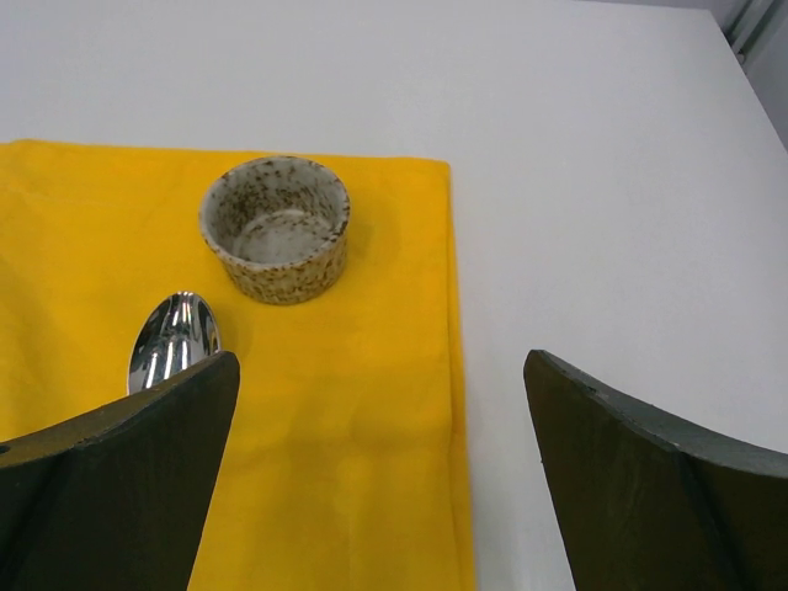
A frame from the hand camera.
How far do I need to slide sideways to line up with the cloth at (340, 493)?
Answer: 1.9 centimeters to the left, more or less.
How far do I need to slide sideways to line up with the cup?
Answer: 6.3 centimeters to the left, more or less.
How far do I need to slide sideways to line up with the spoon?
Answer: 9.1 centimeters to the left, more or less.
How far back from the lens is the cup?
Answer: I'd estimate 27.3 centimeters.
